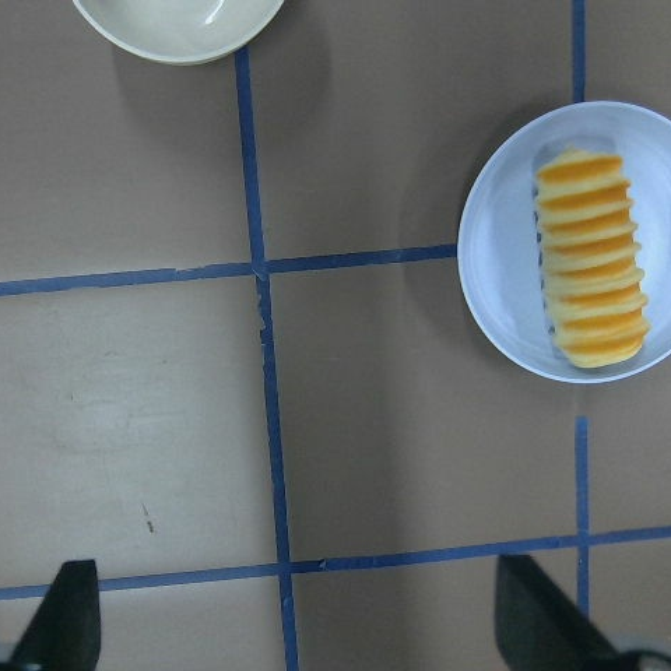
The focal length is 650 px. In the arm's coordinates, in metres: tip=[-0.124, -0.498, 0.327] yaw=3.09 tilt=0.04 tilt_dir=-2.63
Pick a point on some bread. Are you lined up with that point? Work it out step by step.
Bread: pixel (594, 301)
Where the gripper would land: (247, 373)
Offset right in the image ~ 0.241 m
Offset up in the image ~ 0.051 m
Image right, in the arm's axes = (cos(yaw), sin(yaw)) = (cos(3.09), sin(3.09)) = (-0.999, 0.052)
Image up, in the arm's axes = (-sin(yaw), cos(yaw)) = (-0.052, -0.999)
Move = offset right * image right + offset up * image up = 0.241 * (-0.999, 0.052) + 0.051 * (-0.052, -0.999) = (-0.243, -0.038) m
Target = tip + move = (-0.124, -0.498) + (-0.243, -0.038) = (-0.367, -0.536) m
Distance to move = sqrt((-0.243)**2 + (-0.038)**2) = 0.246 m
Lined up (within 0.02 m)? 0.246 >= 0.02, so no
